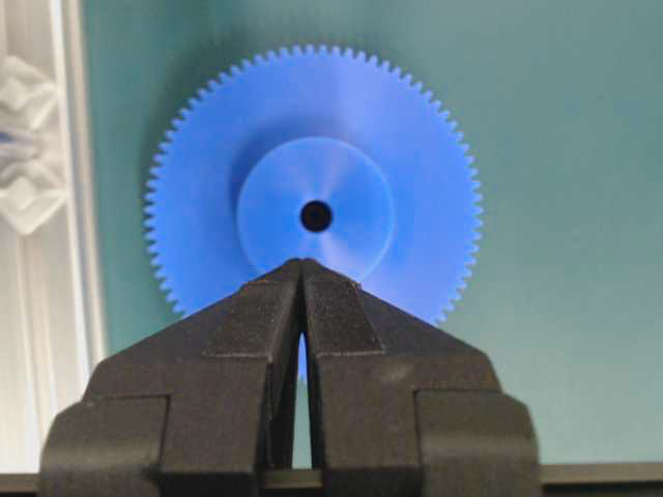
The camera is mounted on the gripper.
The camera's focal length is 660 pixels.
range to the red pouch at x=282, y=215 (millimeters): Can't see any red pouch
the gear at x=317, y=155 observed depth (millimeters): 234
